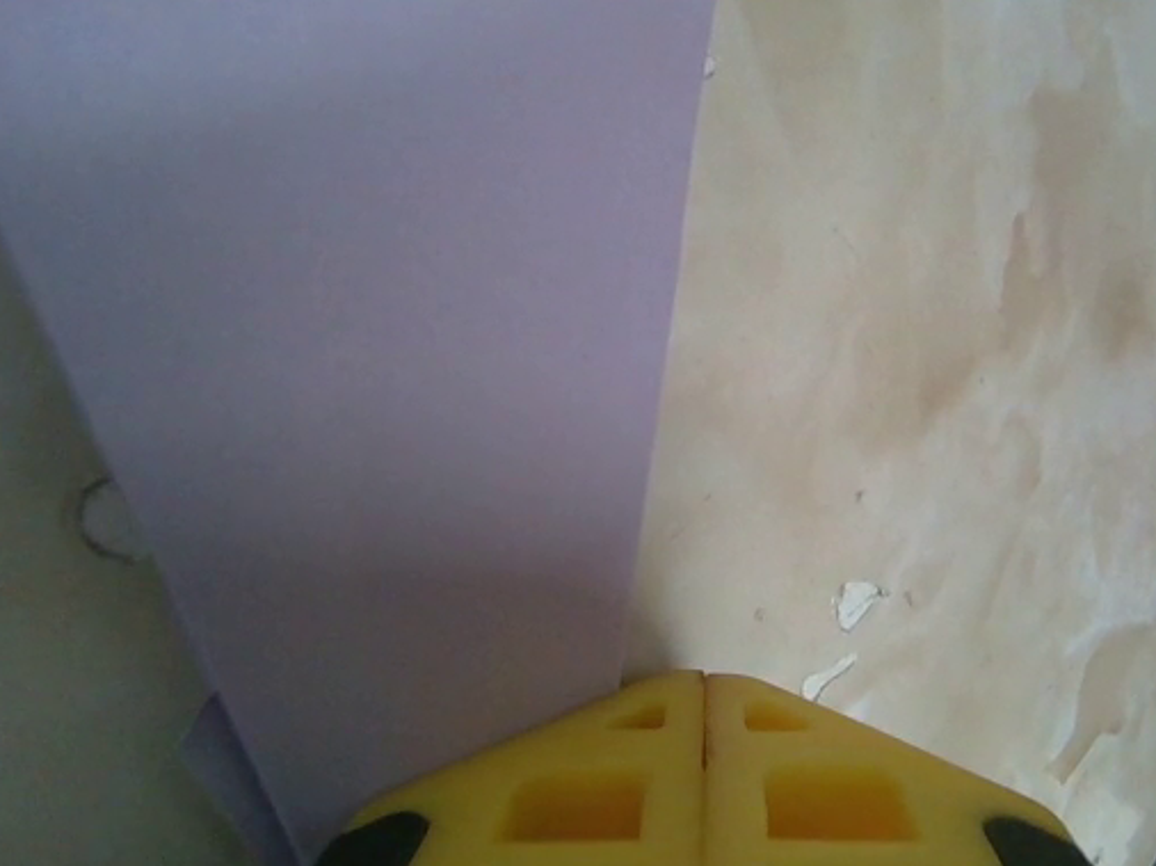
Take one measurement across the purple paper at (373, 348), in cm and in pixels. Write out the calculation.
Real span ≈ 4.7 cm
Endpoints: (58, 348), (663, 348)
Span in pixels = 663 - 58 = 605 px
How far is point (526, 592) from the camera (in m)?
0.08
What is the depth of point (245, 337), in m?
0.06
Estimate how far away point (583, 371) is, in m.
0.08
